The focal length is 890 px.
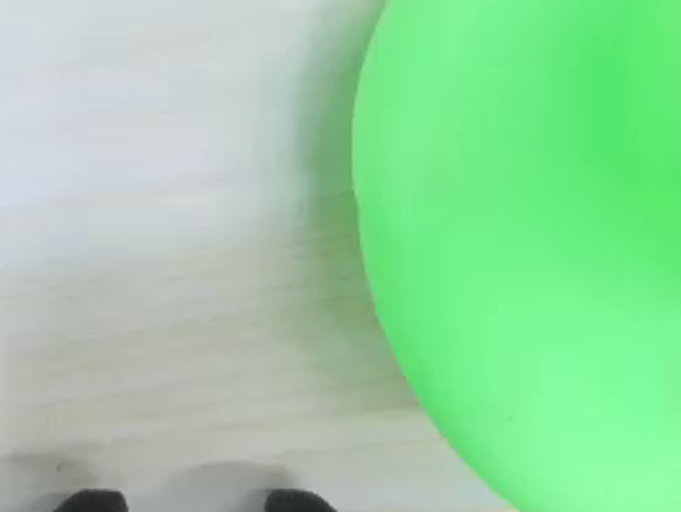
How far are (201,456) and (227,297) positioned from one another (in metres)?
0.020

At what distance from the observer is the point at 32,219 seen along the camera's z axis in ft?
0.319

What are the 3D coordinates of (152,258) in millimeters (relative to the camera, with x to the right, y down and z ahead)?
(-21, 0, 101)

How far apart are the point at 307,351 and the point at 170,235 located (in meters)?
0.022

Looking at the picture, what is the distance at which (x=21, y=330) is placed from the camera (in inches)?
3.96

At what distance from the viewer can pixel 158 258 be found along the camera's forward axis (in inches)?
4.00

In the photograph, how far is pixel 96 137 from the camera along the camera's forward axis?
97 millimetres

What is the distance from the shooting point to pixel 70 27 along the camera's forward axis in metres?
0.095

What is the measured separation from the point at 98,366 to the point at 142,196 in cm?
2.1

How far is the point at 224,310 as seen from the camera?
0.345 feet

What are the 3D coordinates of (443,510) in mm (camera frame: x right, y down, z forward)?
(12, 30, 114)

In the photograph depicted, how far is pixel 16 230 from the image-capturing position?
97 millimetres

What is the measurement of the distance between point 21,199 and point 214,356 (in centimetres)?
3.0

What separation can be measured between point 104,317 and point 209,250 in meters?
0.015

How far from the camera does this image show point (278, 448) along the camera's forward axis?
109mm

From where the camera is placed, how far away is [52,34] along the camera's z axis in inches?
3.72

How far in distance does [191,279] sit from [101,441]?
0.023 m

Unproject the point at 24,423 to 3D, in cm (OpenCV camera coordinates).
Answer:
(-3.7, 2.0, 10.2)
